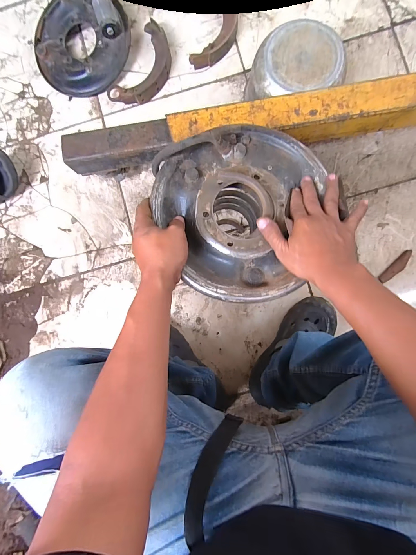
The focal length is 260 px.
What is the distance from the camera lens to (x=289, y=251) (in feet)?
1.141

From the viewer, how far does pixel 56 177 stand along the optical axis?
0.720 metres

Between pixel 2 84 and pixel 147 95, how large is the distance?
418 millimetres

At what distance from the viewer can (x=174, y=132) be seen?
53.2cm

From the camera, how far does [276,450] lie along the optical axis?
328 mm

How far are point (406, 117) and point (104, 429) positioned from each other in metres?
0.738

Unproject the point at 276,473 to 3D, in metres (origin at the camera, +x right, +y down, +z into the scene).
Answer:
(0.079, 0.228, 0.308)

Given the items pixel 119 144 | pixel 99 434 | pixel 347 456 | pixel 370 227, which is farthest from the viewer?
pixel 370 227

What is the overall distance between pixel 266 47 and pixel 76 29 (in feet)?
1.752

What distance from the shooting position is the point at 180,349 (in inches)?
24.70

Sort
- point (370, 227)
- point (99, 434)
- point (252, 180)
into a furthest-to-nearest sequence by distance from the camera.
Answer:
point (370, 227), point (252, 180), point (99, 434)

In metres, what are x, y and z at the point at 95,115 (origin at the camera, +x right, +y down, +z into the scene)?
(-0.304, -0.438, 0.716)

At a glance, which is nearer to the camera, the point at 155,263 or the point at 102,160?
the point at 155,263

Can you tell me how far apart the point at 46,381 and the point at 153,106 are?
2.352 ft

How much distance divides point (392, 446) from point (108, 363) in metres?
0.316

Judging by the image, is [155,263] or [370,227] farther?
[370,227]

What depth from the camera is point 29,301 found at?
0.718 metres

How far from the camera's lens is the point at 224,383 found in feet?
2.174

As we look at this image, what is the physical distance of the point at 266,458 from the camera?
321mm

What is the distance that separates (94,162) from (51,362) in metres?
0.450

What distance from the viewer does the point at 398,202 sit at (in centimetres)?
66.1

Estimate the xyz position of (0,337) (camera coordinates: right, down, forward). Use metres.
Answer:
(-0.561, 0.163, 0.716)

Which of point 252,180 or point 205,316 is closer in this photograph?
point 252,180
